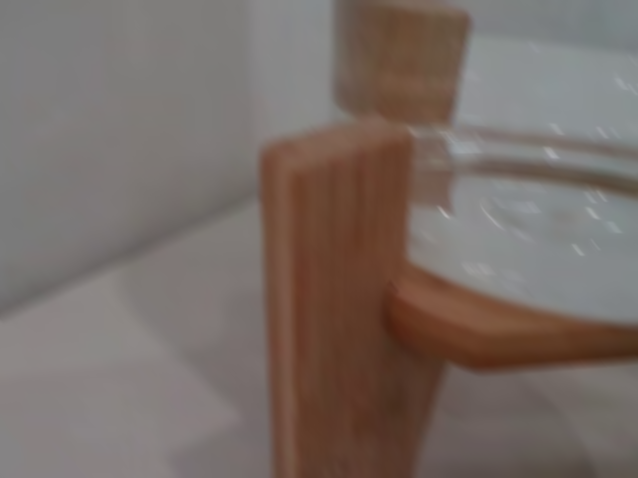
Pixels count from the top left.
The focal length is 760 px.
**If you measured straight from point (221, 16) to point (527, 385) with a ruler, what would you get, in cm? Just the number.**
21.9

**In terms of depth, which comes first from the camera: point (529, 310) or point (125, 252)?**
point (529, 310)

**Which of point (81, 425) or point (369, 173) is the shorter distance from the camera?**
point (369, 173)

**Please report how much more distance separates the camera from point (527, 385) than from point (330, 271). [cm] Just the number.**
13.4

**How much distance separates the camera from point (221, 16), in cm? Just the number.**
36.6

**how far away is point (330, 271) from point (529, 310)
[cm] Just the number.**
4.9

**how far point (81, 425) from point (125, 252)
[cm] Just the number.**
11.9

